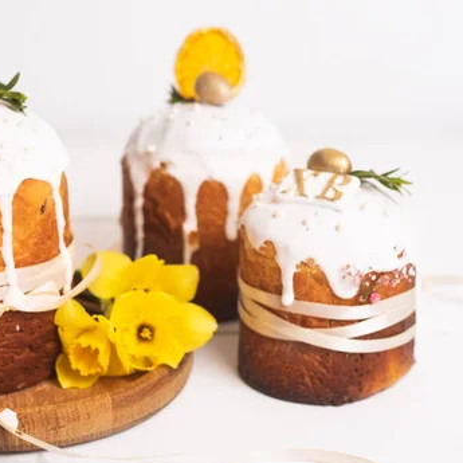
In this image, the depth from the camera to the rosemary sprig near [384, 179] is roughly 77cm.
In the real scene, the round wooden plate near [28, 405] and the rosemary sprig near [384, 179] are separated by 22cm, point to point.
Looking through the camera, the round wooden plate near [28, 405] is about 74cm away.
